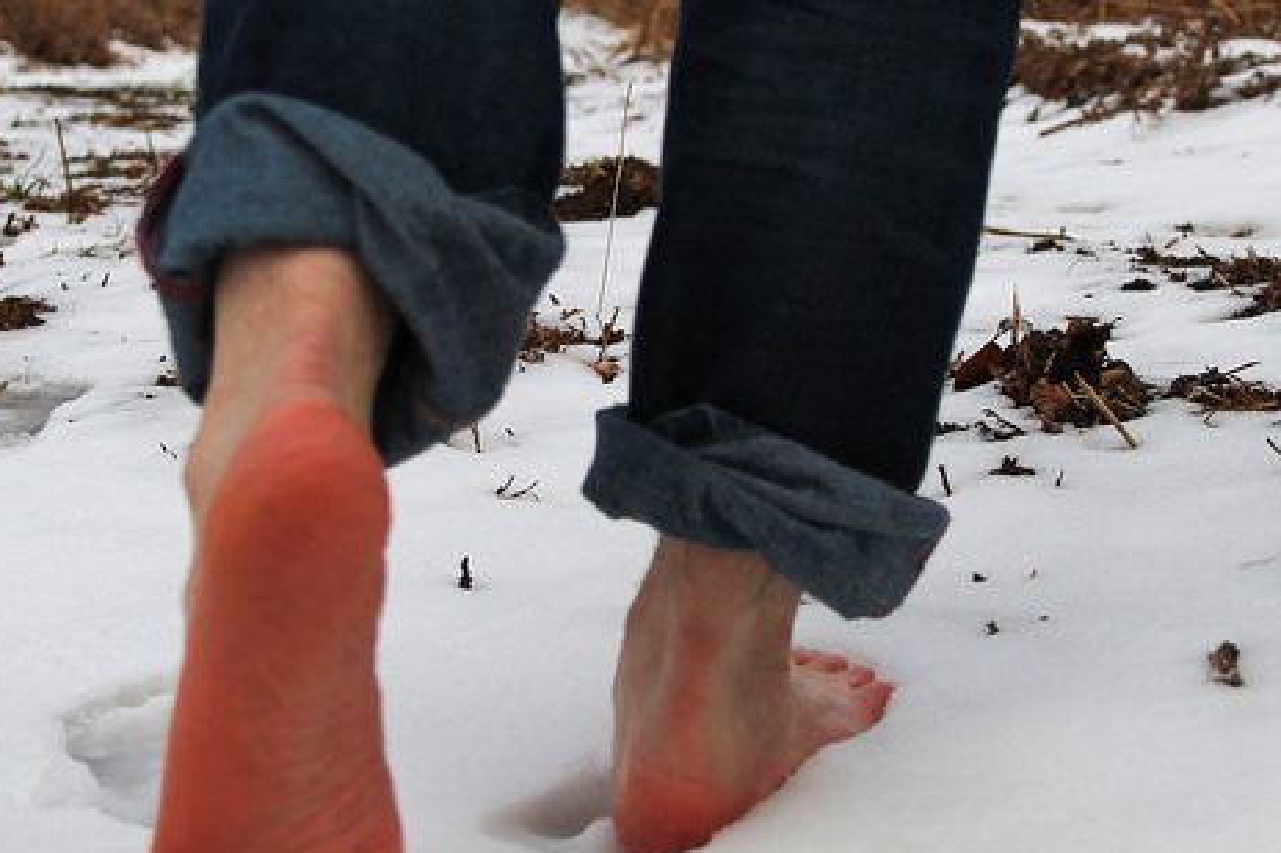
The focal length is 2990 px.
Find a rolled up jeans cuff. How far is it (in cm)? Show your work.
Position in the image: (382, 233)
Opposite edges: (172, 164), (523, 340)
Apparent size = sqrt((523 - 172)^2 + (340 - 164)^2) = 393 px
True size: about 16.4 cm
Distance = focal length * true size / apparent size = 2990 * 16.4 / 393 = 124.8 cm
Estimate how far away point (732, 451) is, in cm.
135.4
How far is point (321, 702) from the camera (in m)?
1.204
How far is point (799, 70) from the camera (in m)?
1.339
